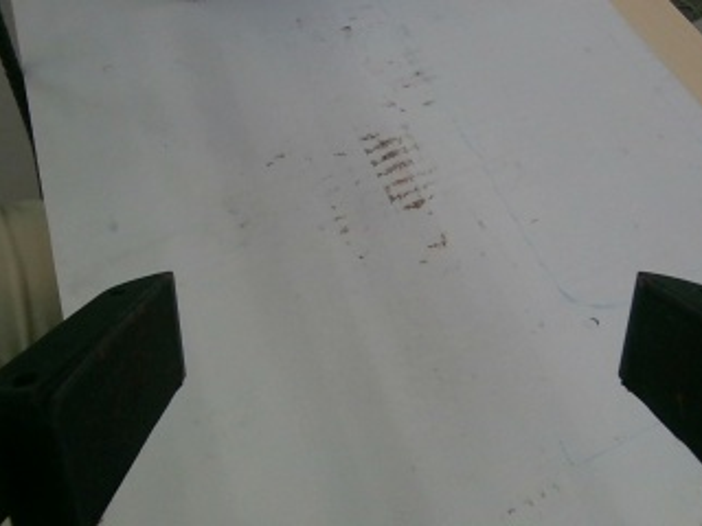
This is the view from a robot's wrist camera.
Input: What's the depth to the surface at (531, 123)?
Output: 37.6 cm
Input: Estimate the camera's range to the surface at (27, 250).
Output: 44.2 cm
Input: In this photo, does the surface at (75, 136) lie less than 73 cm from the point the shot was taken from?
Output: yep
Input: Please tell me the depth of the surface at (25, 250) as seen from the camera.
Output: 44.1 cm
Input: distance from camera to the surface at (327, 318)?
Output: 30.3 cm
